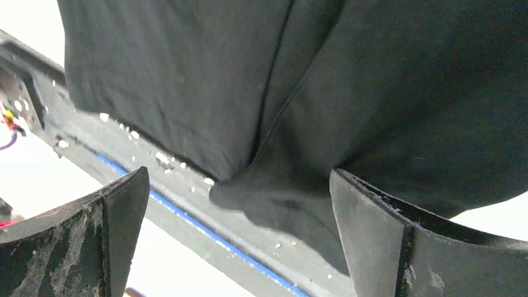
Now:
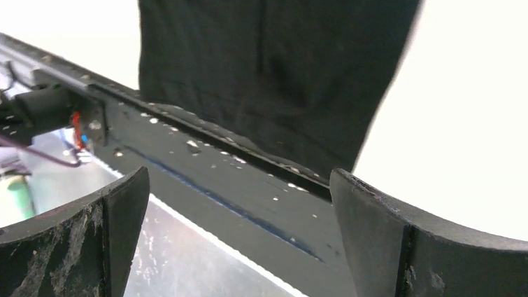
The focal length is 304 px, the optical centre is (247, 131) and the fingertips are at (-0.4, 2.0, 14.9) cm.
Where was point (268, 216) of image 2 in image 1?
[261, 255]
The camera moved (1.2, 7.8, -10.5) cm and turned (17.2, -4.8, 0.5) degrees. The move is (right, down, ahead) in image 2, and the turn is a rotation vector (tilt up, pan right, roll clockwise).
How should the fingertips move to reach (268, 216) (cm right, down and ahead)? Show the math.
Match in image 1: (261, 255)
Lens distortion: small
Corrected for the turn = (261, 255) rotated by (-17.2, 4.8, -0.5) degrees = (294, 382)
Parallax in y = 382 - 216 = 166 px
Pixels from centre = 382 - 131 = 251 px
Depth = (focal length * move down - pixels from centre * move ahead) / parallax = (304 * 7.8 - 251 * (-10.5)) / 166 = (2371.2 - (-2635.5)) / 166 = 5006.7 / 166 = 30.2 cm
Right of the camera = (x - centre x) * depth / focal length = (268 - 247) * 30.2 / 304 = 2.1 cm
Down from the camera = (y - centre y) * depth / focal length = (216 - 131) * 30.2 / 304 = 8.4 cm
Offset = (right, down, depth) - fingertips = (2.1, 8.4, 30.2) - (-0.4, 2.0, 14.9) = (2.5, 6.4, 15.3) cm
If I closed now, would that point be between the fingertips? no
